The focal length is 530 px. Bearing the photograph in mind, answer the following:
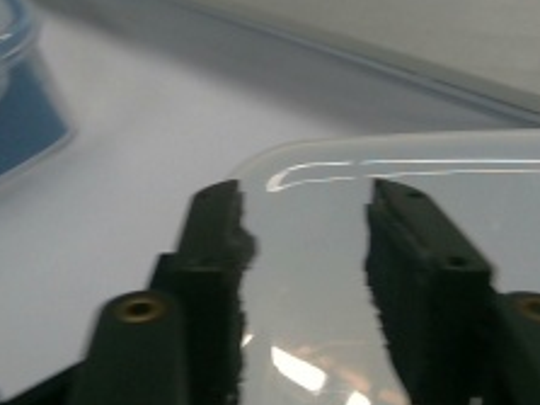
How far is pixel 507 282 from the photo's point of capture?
192 mm

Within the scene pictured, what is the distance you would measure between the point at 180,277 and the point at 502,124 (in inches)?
7.92

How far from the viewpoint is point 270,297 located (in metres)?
0.200

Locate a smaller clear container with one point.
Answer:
[526,231]

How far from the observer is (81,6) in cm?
34.0

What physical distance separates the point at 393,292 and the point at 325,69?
20.1 centimetres

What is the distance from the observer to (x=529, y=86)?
0.223m

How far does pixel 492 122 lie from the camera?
234mm

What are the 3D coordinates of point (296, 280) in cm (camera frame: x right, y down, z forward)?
(1.0, 3.0, 20.3)

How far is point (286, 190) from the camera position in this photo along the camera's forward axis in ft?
0.736

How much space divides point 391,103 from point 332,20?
5.6 cm

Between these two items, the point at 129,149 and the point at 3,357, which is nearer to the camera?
the point at 3,357

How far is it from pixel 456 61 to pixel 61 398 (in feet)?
0.737

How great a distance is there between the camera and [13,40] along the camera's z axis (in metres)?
0.212

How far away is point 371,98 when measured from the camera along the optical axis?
25.4cm

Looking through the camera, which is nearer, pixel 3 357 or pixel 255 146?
pixel 3 357

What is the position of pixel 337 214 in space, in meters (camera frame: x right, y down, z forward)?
(0.028, 0.005, 0.216)

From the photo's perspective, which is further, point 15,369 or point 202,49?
point 202,49
